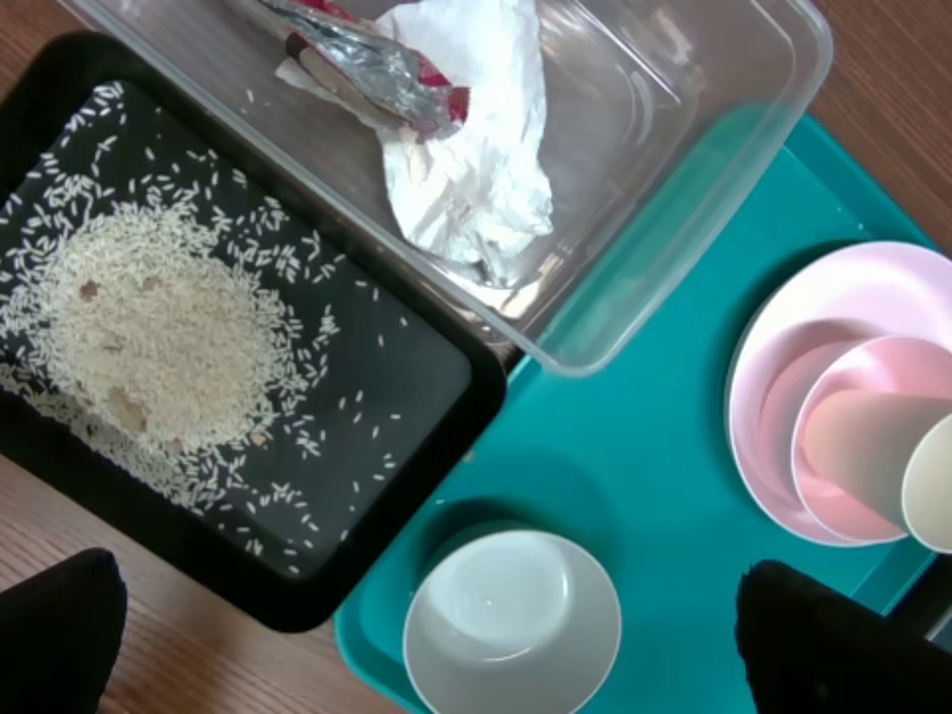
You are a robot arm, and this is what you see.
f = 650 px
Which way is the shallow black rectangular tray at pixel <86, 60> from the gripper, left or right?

left

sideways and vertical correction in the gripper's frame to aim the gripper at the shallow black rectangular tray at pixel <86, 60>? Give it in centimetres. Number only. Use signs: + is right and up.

(-17.2, 6.6)

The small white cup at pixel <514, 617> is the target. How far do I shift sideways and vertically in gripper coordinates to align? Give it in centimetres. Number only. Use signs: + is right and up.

(4.9, -24.0)

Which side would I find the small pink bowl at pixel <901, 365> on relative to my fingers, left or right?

right

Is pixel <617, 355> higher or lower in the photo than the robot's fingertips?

higher

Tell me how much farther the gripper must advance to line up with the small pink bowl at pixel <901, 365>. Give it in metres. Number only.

0.254

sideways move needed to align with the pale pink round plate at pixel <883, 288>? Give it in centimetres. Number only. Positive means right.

27.2

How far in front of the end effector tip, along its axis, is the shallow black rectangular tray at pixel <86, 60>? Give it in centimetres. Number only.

27.7

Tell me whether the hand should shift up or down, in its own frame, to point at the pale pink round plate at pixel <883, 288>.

down

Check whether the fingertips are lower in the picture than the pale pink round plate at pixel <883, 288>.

yes

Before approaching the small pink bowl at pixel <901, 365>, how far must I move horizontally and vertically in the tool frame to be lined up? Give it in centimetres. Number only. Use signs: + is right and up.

(26.5, -9.1)

